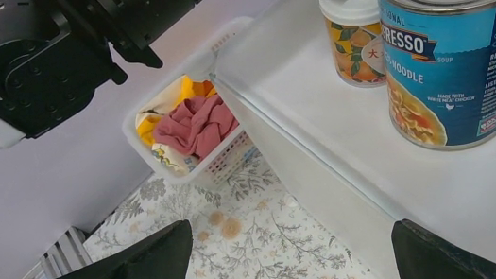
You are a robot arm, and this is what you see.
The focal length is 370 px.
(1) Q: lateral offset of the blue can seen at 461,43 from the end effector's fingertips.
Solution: right by 8.3 cm
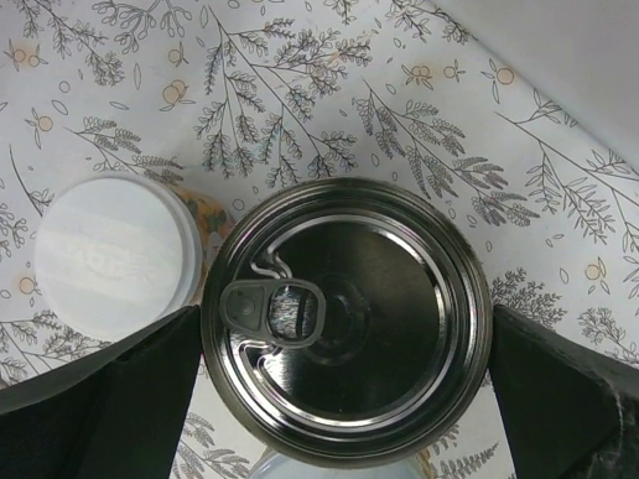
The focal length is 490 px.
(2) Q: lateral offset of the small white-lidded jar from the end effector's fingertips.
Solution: left by 8.8 cm
